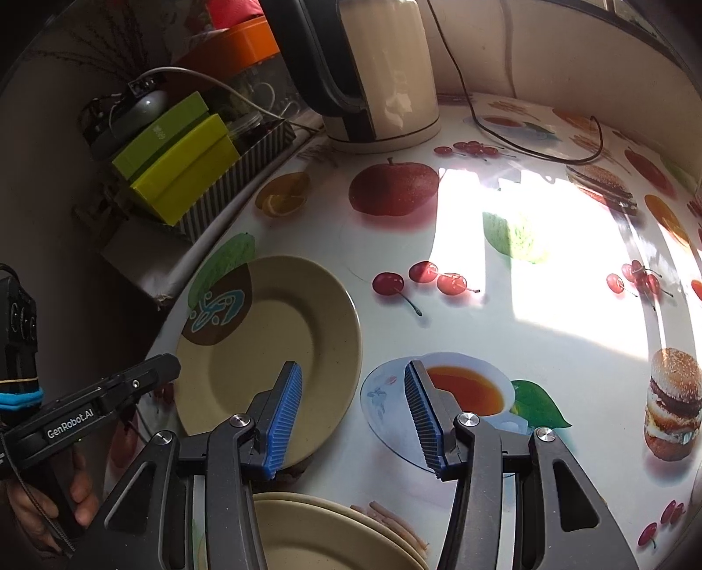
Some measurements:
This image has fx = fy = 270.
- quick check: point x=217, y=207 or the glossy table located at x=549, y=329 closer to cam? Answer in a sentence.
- Comparing how far point x=217, y=207 and the glossy table located at x=549, y=329 are from the camera, the nearer is the glossy table located at x=549, y=329.
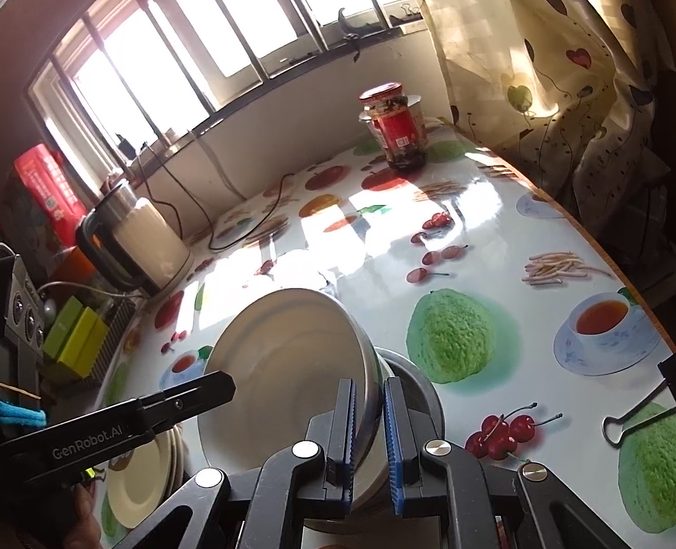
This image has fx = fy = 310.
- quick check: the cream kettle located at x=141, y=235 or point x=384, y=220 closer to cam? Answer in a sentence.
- Comparing how far the cream kettle located at x=141, y=235 and point x=384, y=220 are from the camera, the nearer is point x=384, y=220.
